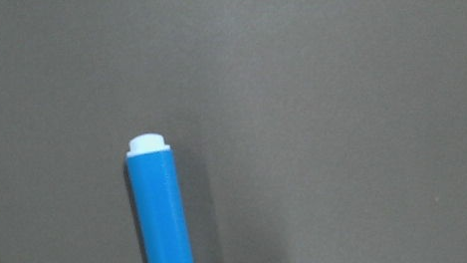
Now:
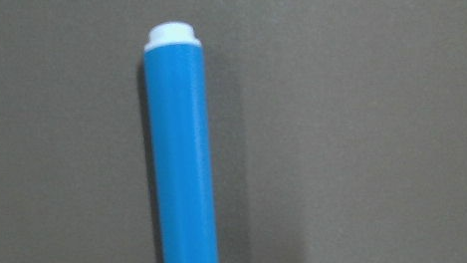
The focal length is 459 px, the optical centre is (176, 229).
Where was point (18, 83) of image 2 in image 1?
[31, 186]
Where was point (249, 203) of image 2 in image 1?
[224, 261]
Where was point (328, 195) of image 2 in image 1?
[288, 248]
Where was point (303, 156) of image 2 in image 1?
[264, 219]
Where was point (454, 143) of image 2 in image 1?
[390, 196]
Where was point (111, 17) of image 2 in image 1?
[98, 128]
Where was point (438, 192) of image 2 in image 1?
[382, 237]
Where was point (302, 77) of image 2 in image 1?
[256, 157]
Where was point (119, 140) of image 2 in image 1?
[115, 222]
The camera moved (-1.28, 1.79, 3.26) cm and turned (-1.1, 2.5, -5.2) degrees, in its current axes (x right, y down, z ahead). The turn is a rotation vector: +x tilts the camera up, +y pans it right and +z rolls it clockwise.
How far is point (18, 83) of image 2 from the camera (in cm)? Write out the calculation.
Same point in image 1: (31, 186)
Lens distortion: small
Without the rotation = (31, 186) rotated by (1.1, -2.5, 5.2) degrees = (13, 162)
Disparity in y = 162 - 83 = 79 px
Pixels from centre = 162 - 229 = -67 px
Depth = (focal length × move down - pixels from centre × move ahead) / disparity = (459 × 1.79 - (-67) × 3.26) / 79 = (821.61 - (-218.42)) / 79 = 1040.03 / 79 = 13.2 cm
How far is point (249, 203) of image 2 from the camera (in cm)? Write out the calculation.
Same point in image 1: (224, 261)
Lens distortion: small
Without the rotation = (224, 261) rotated by (1.1, -2.5, 5.2) degrees = (201, 255)
Disparity in y = 255 - 203 = 52 px
Pixels from centre = 255 - 229 = 26 px
Depth = (focal length × move down - pixels from centre × move ahead) / disparity = (459 × 1.79 - 26 × 3.26) / 52 = (821.61 - 84.76) / 52 = 736.85 / 52 = 14.2 cm
